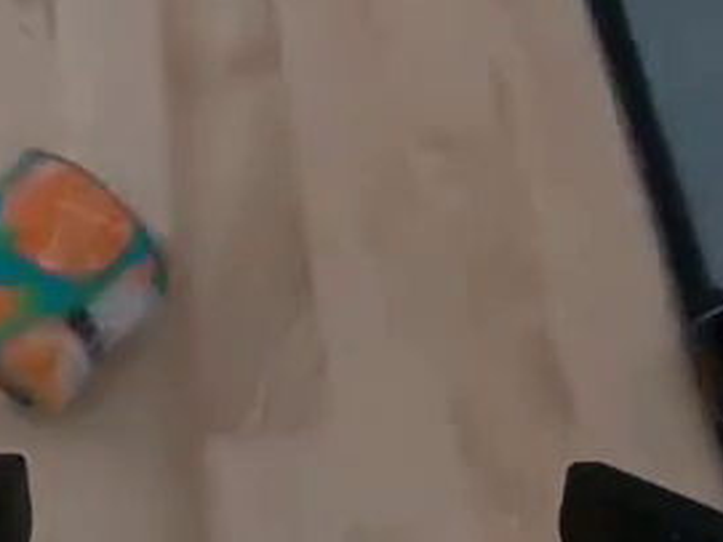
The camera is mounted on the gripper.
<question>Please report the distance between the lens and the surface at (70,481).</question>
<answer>Approximately 27.1 centimetres.</answer>
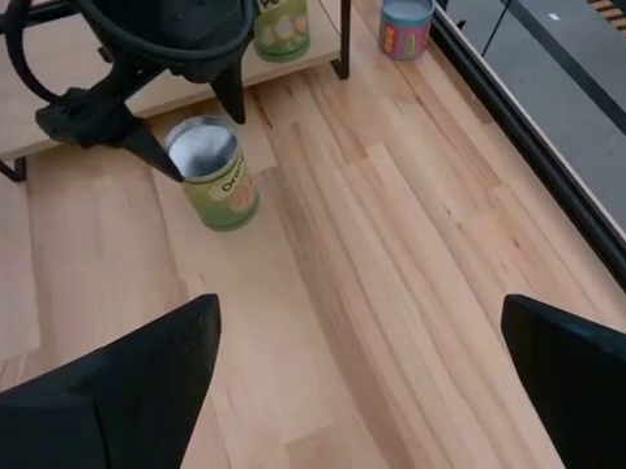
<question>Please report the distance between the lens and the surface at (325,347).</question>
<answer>Approximately 38.4 centimetres.</answer>
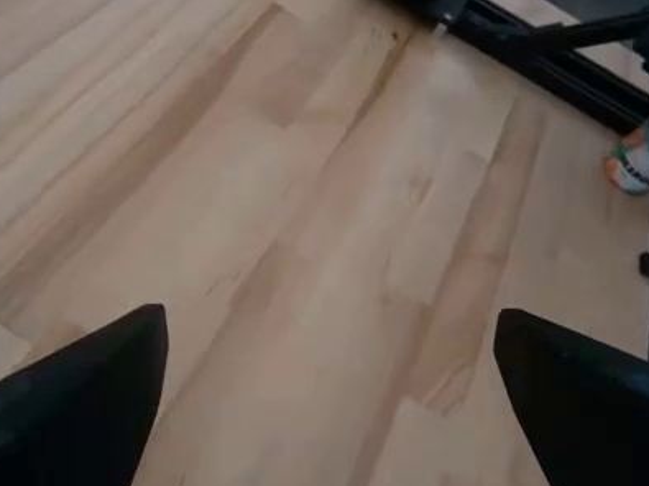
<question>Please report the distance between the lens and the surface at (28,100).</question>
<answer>Approximately 41.1 centimetres.</answer>
